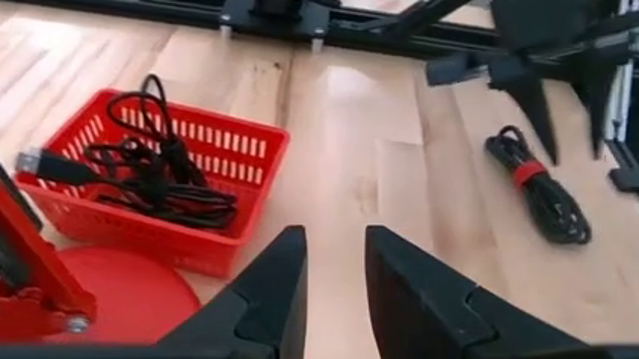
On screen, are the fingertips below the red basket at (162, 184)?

yes

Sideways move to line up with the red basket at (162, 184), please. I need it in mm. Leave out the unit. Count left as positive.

97

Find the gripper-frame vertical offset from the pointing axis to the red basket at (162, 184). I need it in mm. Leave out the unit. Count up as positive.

-65

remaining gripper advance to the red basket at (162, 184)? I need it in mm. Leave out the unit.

199

